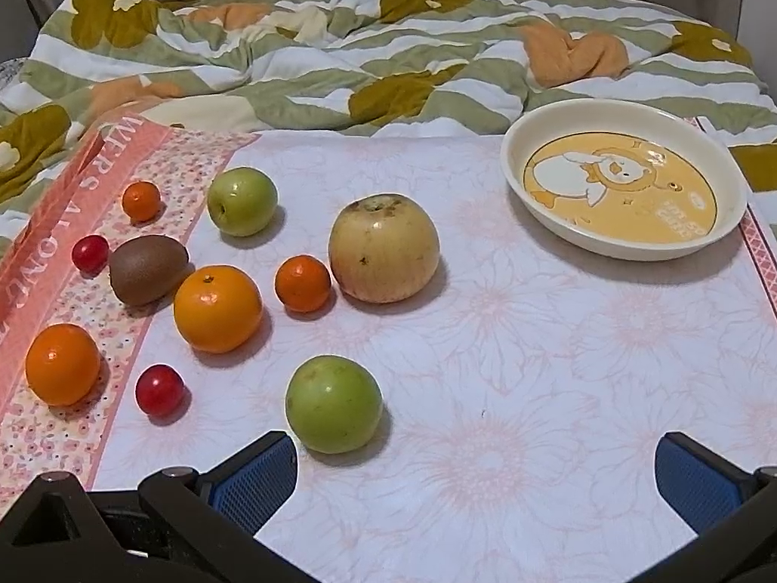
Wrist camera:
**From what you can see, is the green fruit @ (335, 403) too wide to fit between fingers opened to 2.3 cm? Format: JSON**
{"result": true}

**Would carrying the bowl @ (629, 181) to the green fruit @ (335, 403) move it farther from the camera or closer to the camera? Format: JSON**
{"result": "closer"}

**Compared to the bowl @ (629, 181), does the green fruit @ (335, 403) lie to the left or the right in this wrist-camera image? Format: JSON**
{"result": "left"}

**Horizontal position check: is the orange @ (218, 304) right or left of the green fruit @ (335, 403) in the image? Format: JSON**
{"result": "left"}

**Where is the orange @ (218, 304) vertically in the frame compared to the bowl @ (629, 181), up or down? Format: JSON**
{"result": "down"}

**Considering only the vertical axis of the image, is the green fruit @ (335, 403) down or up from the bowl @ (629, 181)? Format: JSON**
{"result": "down"}

